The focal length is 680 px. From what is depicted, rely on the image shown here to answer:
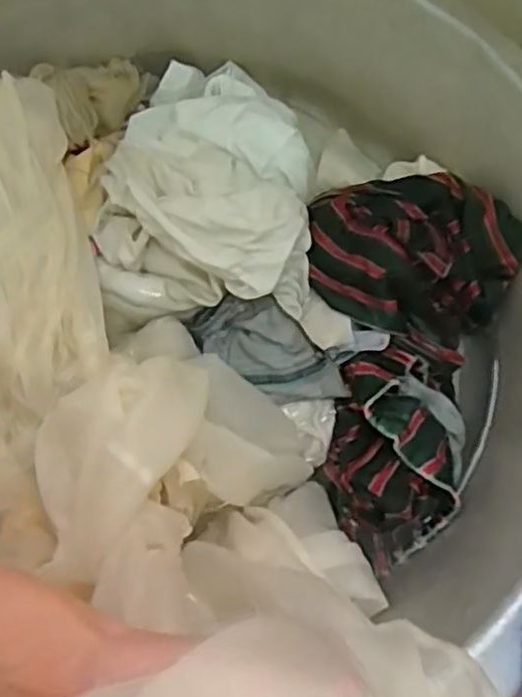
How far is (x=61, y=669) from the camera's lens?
297 mm

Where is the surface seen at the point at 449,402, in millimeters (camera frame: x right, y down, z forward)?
(139, 37, 525)

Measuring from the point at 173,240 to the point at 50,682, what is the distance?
0.319 metres

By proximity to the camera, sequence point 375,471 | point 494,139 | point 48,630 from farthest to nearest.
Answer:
1. point 494,139
2. point 375,471
3. point 48,630

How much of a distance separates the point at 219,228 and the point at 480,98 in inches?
9.22

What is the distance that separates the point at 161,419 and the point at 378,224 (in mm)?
253

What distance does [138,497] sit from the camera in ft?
1.339

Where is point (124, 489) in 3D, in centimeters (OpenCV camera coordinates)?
(-8.1, 8.1, 41.0)

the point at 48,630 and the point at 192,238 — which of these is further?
the point at 192,238

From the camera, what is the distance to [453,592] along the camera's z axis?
435 millimetres

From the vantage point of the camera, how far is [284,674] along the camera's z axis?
284 millimetres

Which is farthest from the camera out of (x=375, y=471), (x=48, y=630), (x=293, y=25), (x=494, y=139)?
(x=293, y=25)

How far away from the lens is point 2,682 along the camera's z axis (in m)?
0.295

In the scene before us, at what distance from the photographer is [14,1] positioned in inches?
22.15

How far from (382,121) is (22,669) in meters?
0.507

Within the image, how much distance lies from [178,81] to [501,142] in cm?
30.2

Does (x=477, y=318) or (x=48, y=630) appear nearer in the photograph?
(x=48, y=630)

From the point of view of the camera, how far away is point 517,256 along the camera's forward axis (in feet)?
1.728

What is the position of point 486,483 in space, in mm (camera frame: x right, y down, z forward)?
(154, 90, 495)

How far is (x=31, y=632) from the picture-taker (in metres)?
0.295

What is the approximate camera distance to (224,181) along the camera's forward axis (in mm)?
524

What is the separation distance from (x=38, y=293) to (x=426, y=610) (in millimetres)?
338
